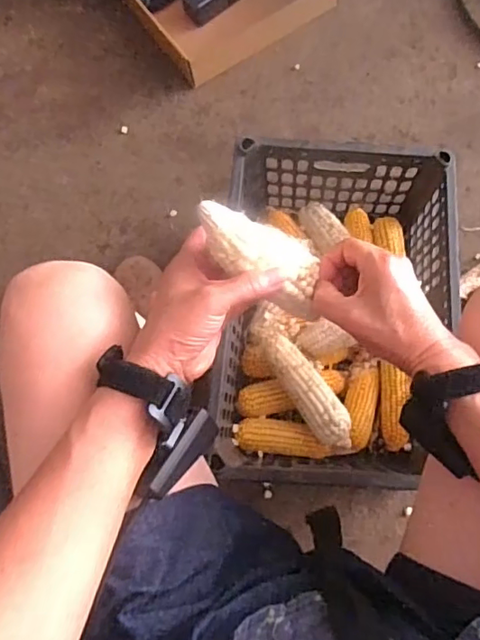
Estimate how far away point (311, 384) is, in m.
0.750
